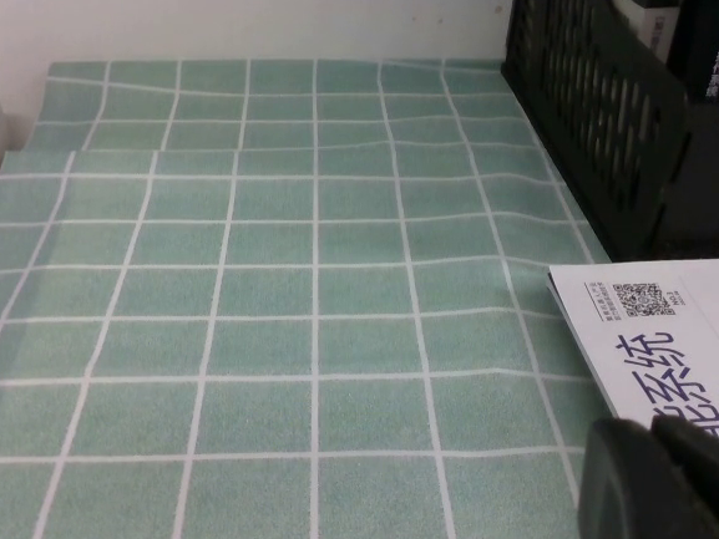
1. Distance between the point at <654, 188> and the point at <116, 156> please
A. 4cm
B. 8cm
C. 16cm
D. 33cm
D. 33cm
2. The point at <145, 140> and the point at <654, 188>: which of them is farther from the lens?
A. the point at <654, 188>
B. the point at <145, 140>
B. the point at <145, 140>
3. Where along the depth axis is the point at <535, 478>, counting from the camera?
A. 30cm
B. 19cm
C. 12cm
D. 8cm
A. 30cm
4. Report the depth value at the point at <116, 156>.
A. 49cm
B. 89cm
A. 49cm
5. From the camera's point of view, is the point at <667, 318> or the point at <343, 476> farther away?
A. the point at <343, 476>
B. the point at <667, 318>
B. the point at <667, 318>
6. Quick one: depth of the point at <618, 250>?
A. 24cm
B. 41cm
B. 41cm
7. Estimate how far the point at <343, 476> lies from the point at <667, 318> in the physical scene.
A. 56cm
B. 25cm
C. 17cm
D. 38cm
C. 17cm
